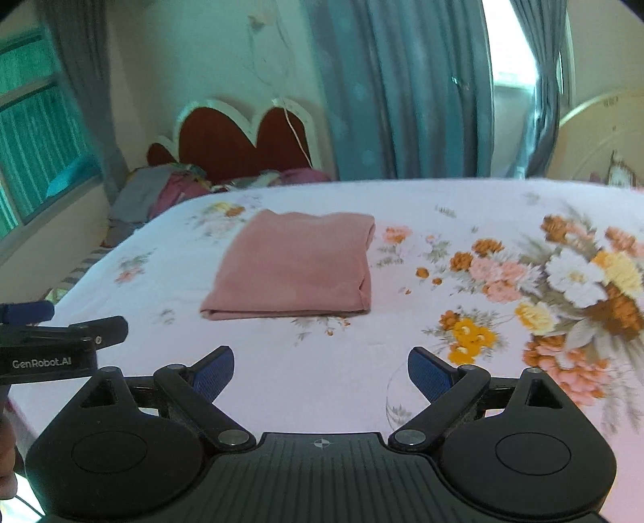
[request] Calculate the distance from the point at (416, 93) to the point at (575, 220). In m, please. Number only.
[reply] 1.059
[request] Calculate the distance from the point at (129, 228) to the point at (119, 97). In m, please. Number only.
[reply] 1.158
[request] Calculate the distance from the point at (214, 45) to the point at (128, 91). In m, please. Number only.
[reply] 0.921
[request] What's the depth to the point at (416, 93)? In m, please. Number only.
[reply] 1.190
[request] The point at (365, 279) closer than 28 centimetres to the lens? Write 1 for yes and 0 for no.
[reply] 0
